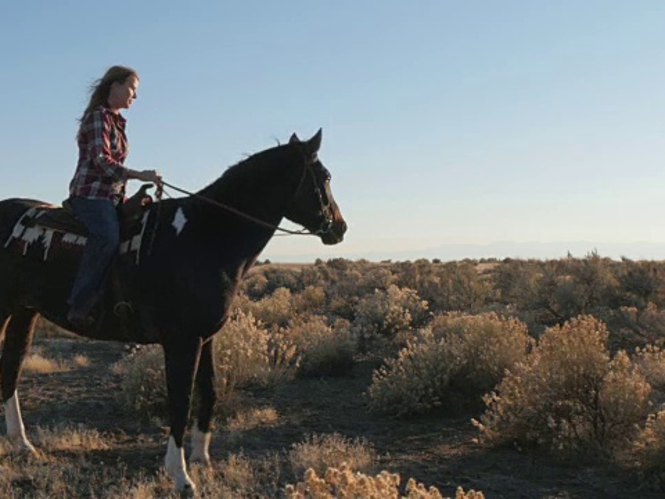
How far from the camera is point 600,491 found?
20.0ft

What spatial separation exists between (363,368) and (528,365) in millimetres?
4748

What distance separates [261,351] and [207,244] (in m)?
5.40

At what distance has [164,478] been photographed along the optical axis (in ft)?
18.6

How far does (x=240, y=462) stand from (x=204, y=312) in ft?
5.14

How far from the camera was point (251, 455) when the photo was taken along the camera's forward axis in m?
6.89

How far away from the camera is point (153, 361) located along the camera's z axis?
9.28m

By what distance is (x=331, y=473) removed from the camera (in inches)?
136

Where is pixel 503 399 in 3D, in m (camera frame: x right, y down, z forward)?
(1.77, 1.56, 7.50)

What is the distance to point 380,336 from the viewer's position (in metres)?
14.4

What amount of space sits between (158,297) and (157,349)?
4295 mm

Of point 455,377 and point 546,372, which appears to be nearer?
point 546,372

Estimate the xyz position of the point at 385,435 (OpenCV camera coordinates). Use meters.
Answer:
(0.60, 2.10, 8.11)

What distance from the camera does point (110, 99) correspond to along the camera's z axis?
5881 mm

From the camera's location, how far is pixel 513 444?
7.37m

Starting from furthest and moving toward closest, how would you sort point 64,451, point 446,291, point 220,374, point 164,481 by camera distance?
1. point 446,291
2. point 220,374
3. point 64,451
4. point 164,481

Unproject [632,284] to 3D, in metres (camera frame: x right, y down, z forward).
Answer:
(7.02, 0.83, 17.08)

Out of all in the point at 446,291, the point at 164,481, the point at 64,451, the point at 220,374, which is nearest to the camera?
the point at 164,481

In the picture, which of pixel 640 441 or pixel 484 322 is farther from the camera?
pixel 484 322

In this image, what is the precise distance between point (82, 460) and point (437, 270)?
21.6m

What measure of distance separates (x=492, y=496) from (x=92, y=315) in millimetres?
3548

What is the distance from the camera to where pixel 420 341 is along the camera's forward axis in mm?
13024

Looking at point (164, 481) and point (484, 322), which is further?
point (484, 322)
